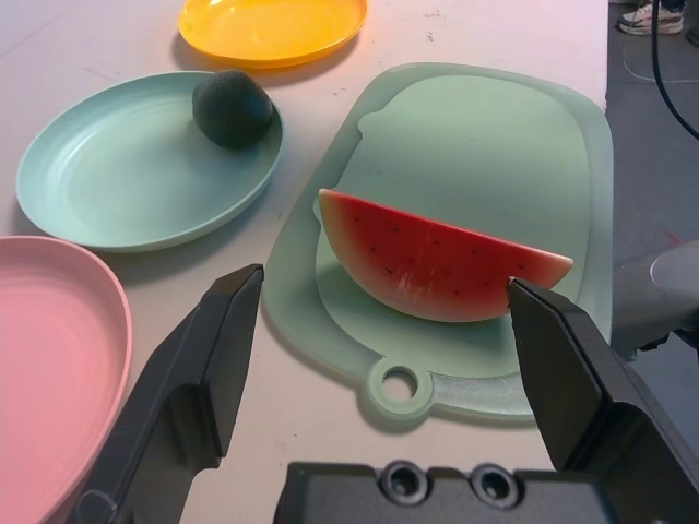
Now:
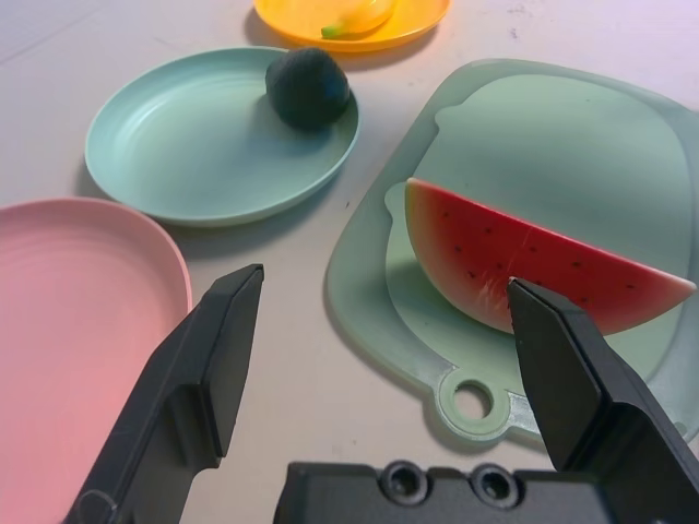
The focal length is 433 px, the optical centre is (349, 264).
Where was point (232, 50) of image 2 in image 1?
[158, 76]
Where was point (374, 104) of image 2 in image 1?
[299, 116]
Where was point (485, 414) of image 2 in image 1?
[411, 395]
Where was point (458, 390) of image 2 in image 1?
[386, 377]
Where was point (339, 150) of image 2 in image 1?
[266, 164]
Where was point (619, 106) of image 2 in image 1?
[527, 99]
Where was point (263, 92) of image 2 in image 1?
[191, 115]
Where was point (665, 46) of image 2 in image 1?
[565, 40]
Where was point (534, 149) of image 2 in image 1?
[451, 146]
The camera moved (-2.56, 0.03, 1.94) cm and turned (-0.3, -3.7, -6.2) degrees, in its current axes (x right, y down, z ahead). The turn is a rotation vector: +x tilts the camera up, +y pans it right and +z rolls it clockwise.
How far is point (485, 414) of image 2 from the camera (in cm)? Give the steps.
In image 1: (411, 395)
Lens distortion: small
Without the rotation = (411, 395) rotated by (0.3, 3.7, 6.2) degrees = (425, 401)
Disparity in x = 425 − 485 = -60 px
Pixels from centre = 425 − 349 = 76 px
Depth = (focal length × move right − pixels from centre × move ahead) ÷ disparity = (433 × (-2.56) − 76 × 1.94) ÷ (-60) = (-1108.48 − 147.44) ÷ (-60) = -1255.92 ÷ (-60) = 20.9 cm
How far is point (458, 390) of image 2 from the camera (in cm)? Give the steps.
In image 1: (386, 377)
Lens distortion: small
Without the rotation = (386, 377) rotated by (0.3, 3.7, 6.2) degrees = (402, 380)
Disparity in x = 402 − 458 = -56 px
Pixels from centre = 402 − 349 = 53 px
Depth = (focal length × move right − pixels from centre × move ahead) ÷ disparity = (433 × (-2.56) − 53 × 1.94) ÷ (-56) = (-1108.48 − 102.82) ÷ (-56) = -1211.3 ÷ (-56) = 21.6 cm
